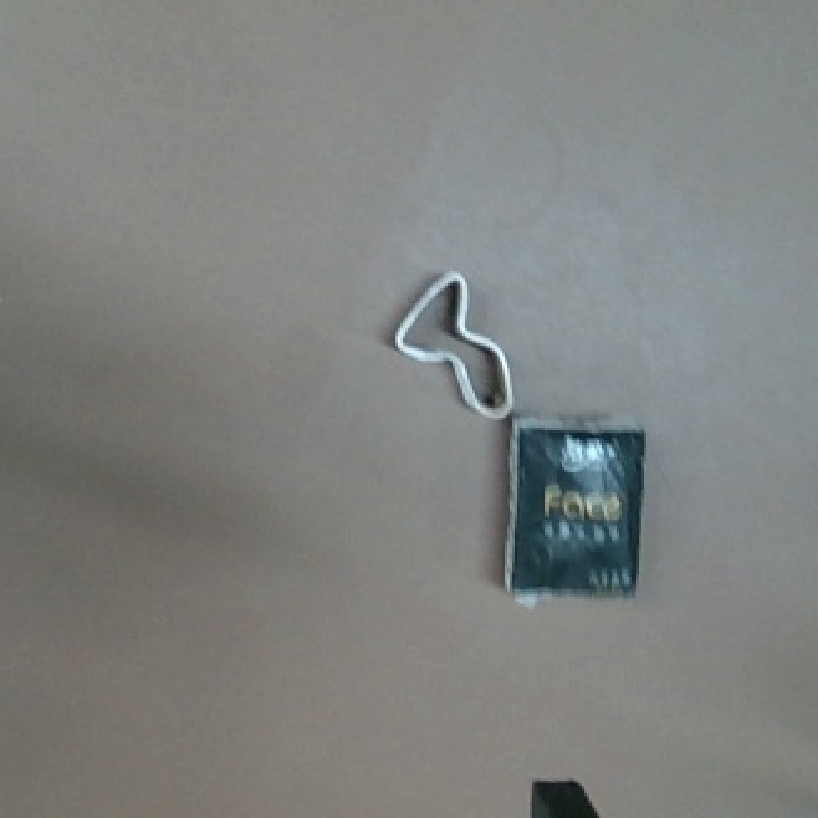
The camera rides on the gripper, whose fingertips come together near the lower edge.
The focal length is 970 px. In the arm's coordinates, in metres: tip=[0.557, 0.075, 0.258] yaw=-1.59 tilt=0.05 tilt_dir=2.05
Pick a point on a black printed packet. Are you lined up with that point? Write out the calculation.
Black printed packet: pixel (573, 471)
Where the gripper would land: (309, 503)
Offset right in the picture ≈ 0.109 m
Offset up in the picture ≈ 0.018 m
Picture right, in the arm's axes = (cos(yaw), sin(yaw)) = (cos(-1.59), sin(-1.59)) = (-0.019, -1.000)
Picture up, in the arm's axes = (-sin(yaw), cos(yaw)) = (1.000, -0.019)
Move = offset right × picture right + offset up × picture up = 0.109 × (-0.019, -1.000) + 0.018 × (1.000, -0.019) = (0.016, -0.109) m
New position = tip + move = (0.557, 0.075) + (0.016, -0.109) = (0.573, -0.034) m
Distance to move = √(0.016² + (-0.109)²) = 0.110 m
Lined up (within 0.02 m)? 0.110 ≥ 0.02, so no
